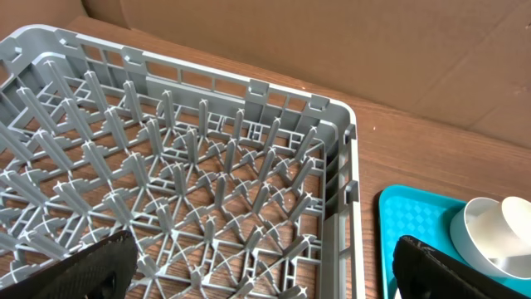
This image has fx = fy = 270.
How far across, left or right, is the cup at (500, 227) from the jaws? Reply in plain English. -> The left/right gap between the gripper fingers and the cup at (500, 227) measures 0.323 m right.
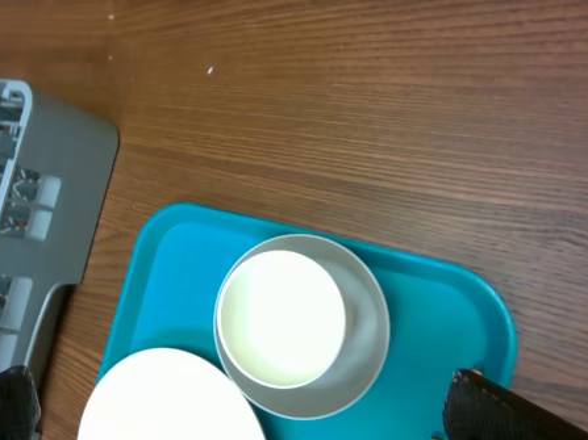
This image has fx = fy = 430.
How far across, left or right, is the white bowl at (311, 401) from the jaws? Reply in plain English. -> The left/right gap between the gripper fingers and the white bowl at (311, 401) measures 0.046 m right.
